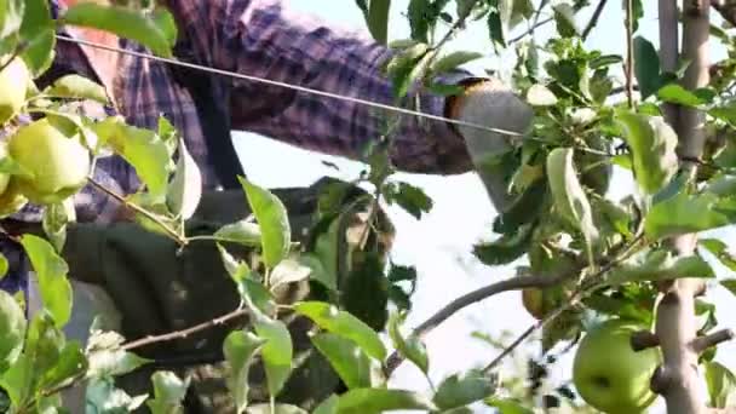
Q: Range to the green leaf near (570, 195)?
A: 211 centimetres
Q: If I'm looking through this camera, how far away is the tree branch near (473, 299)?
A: 227 centimetres
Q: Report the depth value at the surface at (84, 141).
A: 205 centimetres
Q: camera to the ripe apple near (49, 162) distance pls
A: 199 centimetres
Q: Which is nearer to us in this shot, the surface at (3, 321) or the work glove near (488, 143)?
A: the surface at (3, 321)
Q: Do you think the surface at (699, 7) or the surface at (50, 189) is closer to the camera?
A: the surface at (50, 189)
